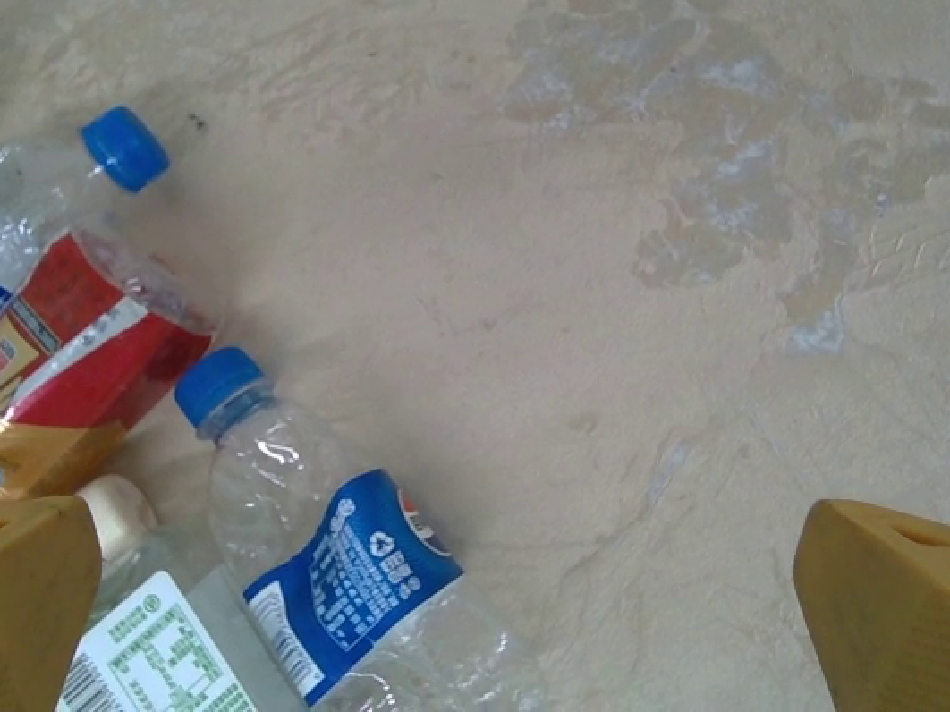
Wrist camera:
1. After turning the image a quarter turn clockwise, would the white label at [149, 657] sit above or below the blue label at [371, 564]?
Options: above | below
above
2. Compared with the white label at [149, 657], which side edge of the frame is the blue label at [371, 564] closer to, left or right?
Options: left | right
right
